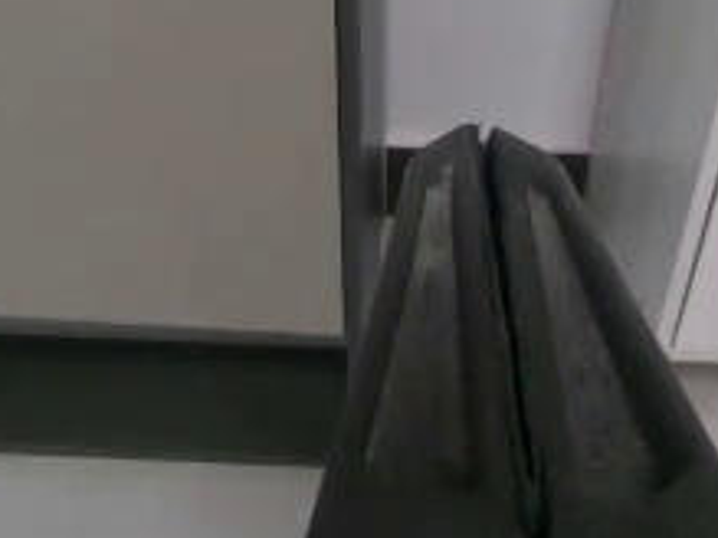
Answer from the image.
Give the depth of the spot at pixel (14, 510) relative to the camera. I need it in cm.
Roughly 65.4 cm.
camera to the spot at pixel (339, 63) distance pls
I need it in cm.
Roughly 45.6 cm.
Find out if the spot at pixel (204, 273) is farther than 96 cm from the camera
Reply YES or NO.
NO.
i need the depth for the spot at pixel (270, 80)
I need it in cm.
Roughly 46.0 cm.
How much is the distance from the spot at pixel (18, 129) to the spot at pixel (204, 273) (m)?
Roughly 0.116 m.
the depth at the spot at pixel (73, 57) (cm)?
Roughly 45.6 cm.
